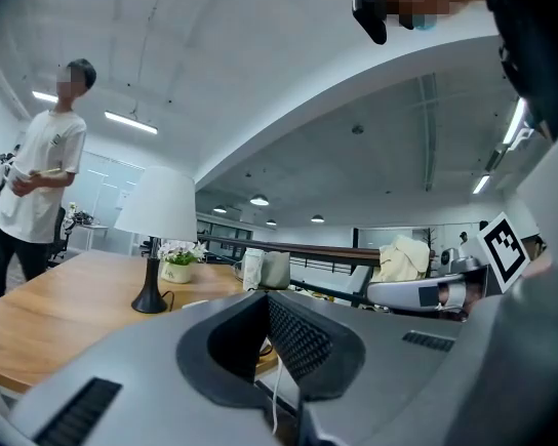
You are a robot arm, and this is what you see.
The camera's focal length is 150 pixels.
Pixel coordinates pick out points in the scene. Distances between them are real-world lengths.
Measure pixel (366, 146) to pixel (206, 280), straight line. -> Roughly 3.40 m in a straight line.
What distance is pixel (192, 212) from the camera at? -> Maybe 0.36 m.
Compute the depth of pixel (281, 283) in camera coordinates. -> Approximately 0.67 m.
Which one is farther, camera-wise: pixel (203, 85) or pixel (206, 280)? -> Pixel (203, 85) lies farther out.
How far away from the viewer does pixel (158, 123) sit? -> 2.86 m or so.
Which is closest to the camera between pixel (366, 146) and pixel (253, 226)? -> It looks like pixel (366, 146) is nearer.
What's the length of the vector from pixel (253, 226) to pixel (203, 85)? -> Straight line: 5.39 m.
